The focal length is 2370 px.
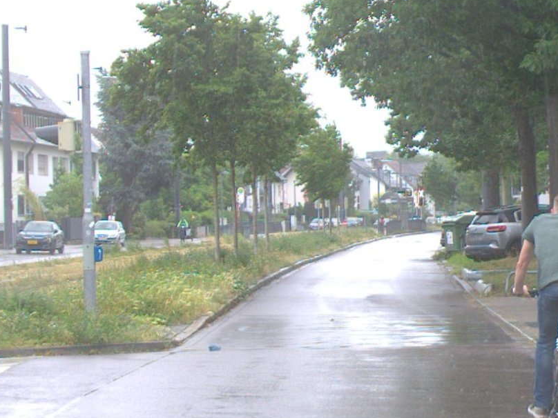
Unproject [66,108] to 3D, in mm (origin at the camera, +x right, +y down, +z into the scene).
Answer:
(-2354, -1106, 26372)

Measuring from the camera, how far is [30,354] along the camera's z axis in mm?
25372

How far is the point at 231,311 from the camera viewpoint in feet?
117

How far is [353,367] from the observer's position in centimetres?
2329

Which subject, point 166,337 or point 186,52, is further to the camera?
point 186,52

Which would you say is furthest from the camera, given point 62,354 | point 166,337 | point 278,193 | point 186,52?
point 278,193

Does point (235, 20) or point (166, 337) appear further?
point (235, 20)

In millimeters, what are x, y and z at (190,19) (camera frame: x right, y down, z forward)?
(-1904, -4075, 51345)

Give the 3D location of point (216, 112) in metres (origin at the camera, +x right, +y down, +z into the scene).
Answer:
(-1.36, -2.09, 51.83)

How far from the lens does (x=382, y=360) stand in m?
24.2

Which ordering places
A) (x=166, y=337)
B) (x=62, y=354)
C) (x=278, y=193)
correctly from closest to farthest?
(x=62, y=354) < (x=166, y=337) < (x=278, y=193)

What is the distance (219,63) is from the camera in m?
51.6

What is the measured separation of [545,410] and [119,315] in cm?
1308

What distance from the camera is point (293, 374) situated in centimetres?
2264

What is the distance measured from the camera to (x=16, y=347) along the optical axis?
26.0 metres

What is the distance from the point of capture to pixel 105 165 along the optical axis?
30.8 meters

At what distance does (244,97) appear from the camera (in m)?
51.1

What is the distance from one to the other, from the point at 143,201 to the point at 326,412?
8.33 meters

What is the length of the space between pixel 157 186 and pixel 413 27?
2751 cm

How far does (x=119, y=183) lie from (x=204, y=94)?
82.5 ft

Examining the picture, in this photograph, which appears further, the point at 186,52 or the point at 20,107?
the point at 186,52

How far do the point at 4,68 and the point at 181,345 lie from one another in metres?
3.74

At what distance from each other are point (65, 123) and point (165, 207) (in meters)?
1.44
